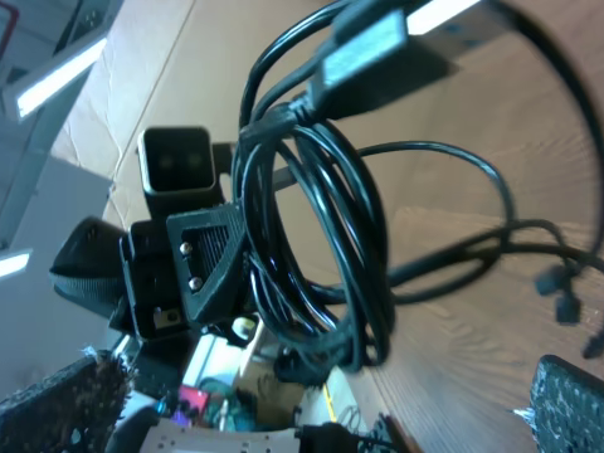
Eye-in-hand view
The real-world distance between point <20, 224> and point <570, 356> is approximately 387.3 centimeters.
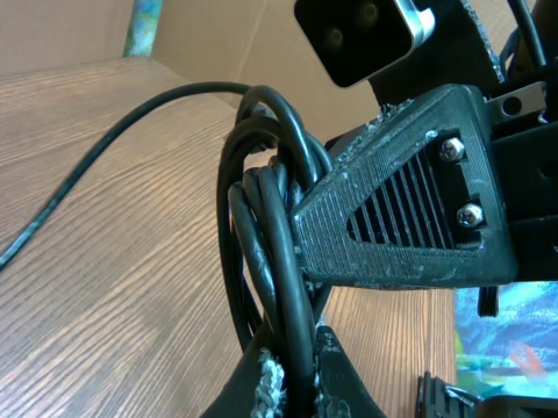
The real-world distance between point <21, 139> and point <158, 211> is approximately 20.2 centimeters.
